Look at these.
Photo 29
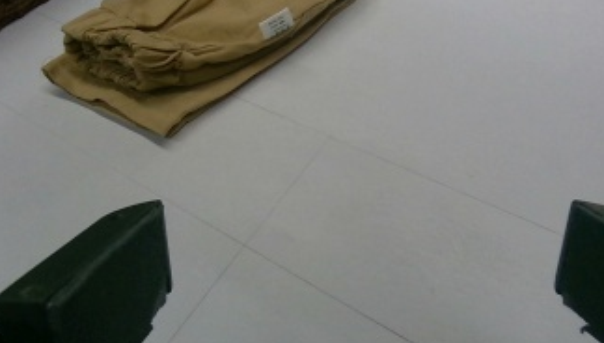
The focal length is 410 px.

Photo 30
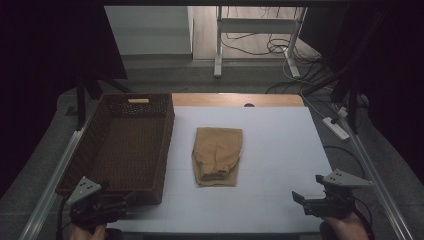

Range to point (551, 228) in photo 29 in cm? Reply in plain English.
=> It's about 21.6 cm away.
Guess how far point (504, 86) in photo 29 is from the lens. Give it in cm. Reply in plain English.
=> I'd say 28.4 cm.
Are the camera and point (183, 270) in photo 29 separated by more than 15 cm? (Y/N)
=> Y
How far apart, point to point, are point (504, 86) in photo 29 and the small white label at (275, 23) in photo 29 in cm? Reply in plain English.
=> Close to 17.0 cm.
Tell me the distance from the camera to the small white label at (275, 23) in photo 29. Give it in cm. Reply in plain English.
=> 29.6 cm from the camera.
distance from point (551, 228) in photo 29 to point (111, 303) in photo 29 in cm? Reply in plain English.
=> roughly 22.5 cm
